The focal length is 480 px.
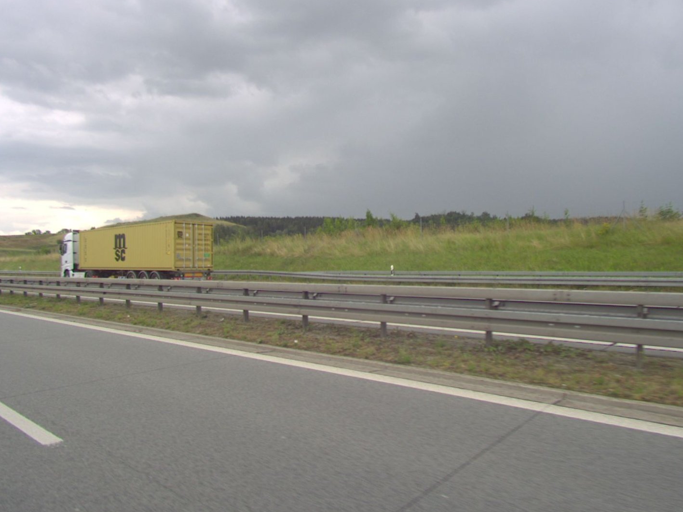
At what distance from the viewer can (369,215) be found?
4506 cm

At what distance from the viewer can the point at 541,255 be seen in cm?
2430

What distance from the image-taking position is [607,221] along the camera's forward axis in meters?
25.1

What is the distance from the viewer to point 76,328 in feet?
39.7

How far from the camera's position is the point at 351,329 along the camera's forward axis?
30.8 feet

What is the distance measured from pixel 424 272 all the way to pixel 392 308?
17.6 metres

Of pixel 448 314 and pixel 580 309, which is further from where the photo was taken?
pixel 448 314

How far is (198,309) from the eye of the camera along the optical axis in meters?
14.4

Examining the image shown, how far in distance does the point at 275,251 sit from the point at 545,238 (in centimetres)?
1991

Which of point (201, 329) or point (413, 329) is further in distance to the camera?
point (201, 329)

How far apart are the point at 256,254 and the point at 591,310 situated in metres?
33.2

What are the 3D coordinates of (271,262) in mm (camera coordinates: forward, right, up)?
(36551, -5324, -490)

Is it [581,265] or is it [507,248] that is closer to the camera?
[581,265]

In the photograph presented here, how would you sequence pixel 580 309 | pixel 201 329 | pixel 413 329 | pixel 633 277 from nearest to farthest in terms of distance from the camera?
pixel 580 309, pixel 413 329, pixel 201 329, pixel 633 277

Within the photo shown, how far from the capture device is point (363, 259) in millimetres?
31530

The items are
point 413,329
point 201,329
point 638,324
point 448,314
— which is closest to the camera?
point 638,324

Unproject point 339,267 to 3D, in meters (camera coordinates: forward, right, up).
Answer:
(32.24, -0.17, -0.76)

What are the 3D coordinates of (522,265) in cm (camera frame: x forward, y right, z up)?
(2423, 903, -45)

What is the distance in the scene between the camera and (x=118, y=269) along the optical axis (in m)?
28.9

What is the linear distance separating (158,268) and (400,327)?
64.5 feet

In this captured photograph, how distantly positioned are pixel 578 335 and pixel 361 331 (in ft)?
13.2

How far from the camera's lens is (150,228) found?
26340 millimetres

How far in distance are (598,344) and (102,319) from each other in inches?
504
